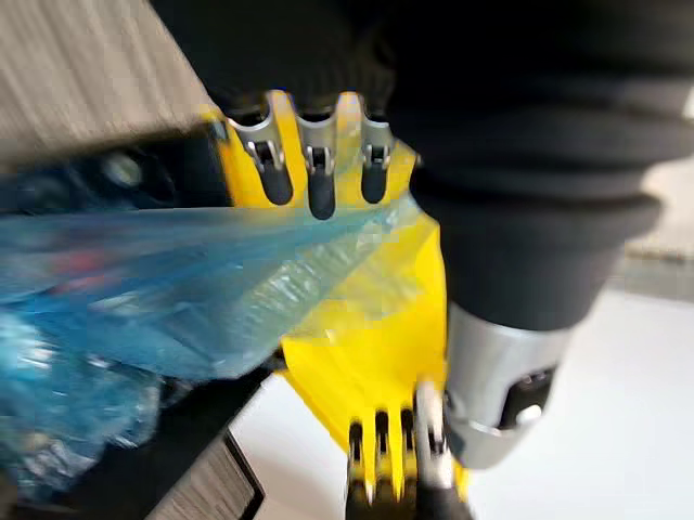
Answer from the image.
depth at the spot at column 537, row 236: 3.3 in.
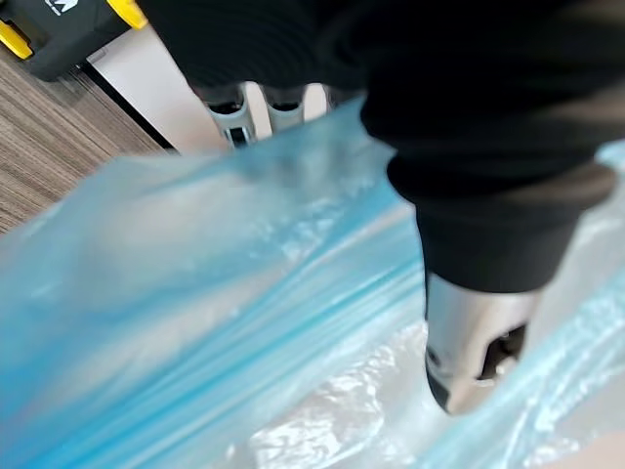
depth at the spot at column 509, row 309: 2.5 in.
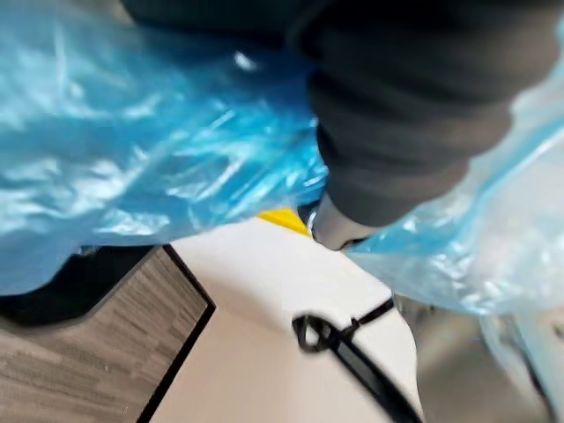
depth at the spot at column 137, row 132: 2.8 in.
